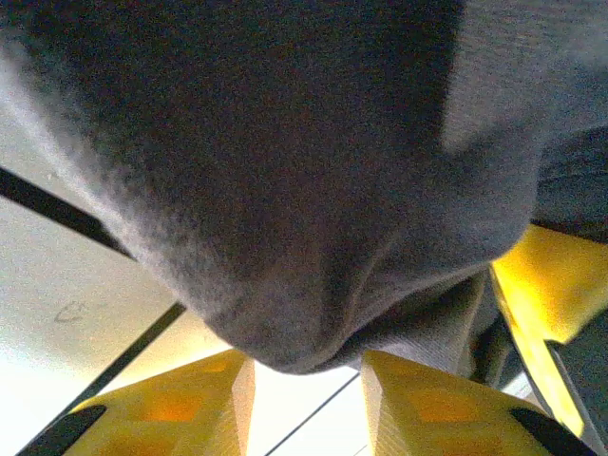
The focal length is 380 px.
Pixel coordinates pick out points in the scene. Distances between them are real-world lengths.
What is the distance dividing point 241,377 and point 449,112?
7.0 centimetres

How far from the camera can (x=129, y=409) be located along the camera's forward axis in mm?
63

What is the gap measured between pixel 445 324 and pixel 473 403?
62 millimetres

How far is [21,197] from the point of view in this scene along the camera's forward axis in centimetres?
5.4

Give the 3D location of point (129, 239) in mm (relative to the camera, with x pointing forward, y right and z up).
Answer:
(62, -28, -2)

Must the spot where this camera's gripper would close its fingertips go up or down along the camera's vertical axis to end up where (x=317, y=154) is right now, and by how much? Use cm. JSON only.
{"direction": "up", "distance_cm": 4.9}

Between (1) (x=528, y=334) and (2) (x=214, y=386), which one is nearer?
(2) (x=214, y=386)

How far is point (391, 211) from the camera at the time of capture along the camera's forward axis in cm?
8.8

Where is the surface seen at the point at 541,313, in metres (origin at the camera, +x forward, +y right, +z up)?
(0.105, 0.068, -0.023)

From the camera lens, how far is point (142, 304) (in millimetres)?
77

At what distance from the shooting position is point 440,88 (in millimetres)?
74

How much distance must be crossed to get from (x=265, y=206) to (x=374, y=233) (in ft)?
0.101

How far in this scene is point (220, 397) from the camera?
6.7cm

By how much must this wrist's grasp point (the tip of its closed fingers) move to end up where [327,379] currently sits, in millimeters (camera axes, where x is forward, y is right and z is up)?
(51, 8, -23)

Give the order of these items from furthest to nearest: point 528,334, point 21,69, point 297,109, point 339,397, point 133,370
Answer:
point 339,397, point 528,334, point 133,370, point 297,109, point 21,69

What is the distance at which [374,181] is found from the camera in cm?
8.3

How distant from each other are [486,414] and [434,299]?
6.8cm

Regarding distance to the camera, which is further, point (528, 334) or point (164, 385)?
point (528, 334)

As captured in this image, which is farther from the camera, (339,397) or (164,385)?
(339,397)

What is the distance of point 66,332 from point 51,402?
21 millimetres

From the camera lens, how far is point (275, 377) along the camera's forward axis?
12.4 centimetres

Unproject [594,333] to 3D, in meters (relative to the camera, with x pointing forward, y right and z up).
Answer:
(0.099, 0.078, -0.028)

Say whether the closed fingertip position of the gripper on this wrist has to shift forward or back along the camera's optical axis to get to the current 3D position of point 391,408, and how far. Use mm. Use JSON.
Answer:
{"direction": "back", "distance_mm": 28}

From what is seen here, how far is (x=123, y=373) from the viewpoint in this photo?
0.282 feet

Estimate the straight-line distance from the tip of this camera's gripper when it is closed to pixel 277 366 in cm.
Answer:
0.8

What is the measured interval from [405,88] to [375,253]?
3.9cm

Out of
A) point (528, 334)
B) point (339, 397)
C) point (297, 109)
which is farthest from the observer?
point (339, 397)
